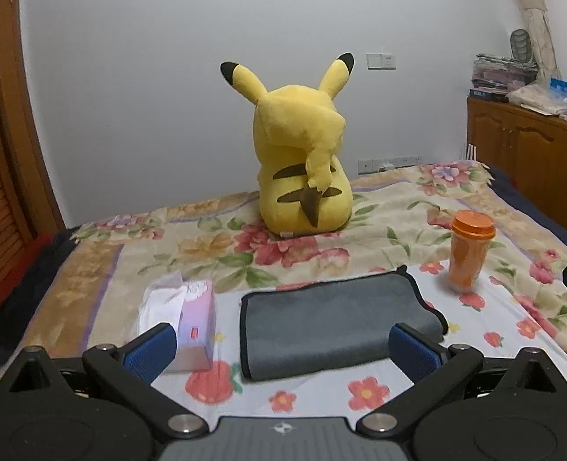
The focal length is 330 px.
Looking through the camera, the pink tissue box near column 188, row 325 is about 17in away.
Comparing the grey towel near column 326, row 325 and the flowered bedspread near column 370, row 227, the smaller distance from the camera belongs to the grey towel.
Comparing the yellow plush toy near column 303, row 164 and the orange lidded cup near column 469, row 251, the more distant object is the yellow plush toy.
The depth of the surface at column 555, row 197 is 46in.
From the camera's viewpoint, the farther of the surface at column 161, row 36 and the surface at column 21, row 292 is the surface at column 161, row 36.
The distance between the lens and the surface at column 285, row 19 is 56in.
